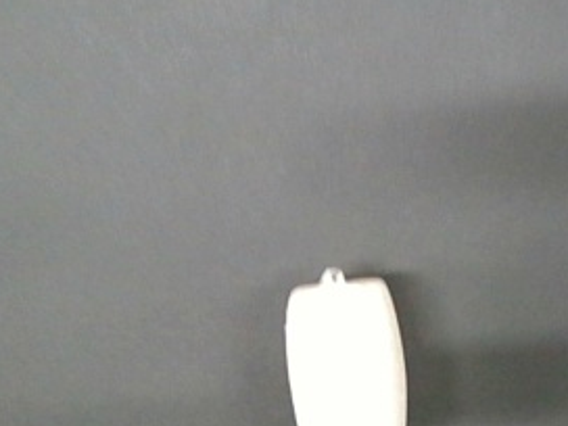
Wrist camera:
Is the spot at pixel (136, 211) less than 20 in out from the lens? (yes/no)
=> Yes
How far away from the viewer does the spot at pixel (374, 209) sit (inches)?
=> 11.3 in
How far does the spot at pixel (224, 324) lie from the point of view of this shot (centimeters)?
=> 30.9 cm
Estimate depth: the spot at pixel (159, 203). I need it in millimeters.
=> 303 mm
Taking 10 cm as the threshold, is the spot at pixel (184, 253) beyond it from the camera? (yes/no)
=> Yes
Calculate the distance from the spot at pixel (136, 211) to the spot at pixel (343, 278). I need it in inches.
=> 3.1 in
